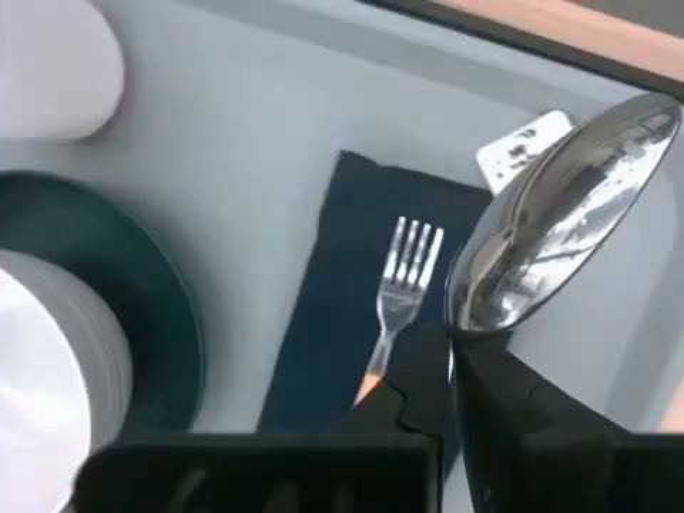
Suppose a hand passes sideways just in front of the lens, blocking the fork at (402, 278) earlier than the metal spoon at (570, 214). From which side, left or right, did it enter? left
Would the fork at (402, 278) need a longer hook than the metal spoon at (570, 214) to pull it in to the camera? yes
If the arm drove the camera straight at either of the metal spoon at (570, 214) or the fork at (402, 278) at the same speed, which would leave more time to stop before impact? the fork
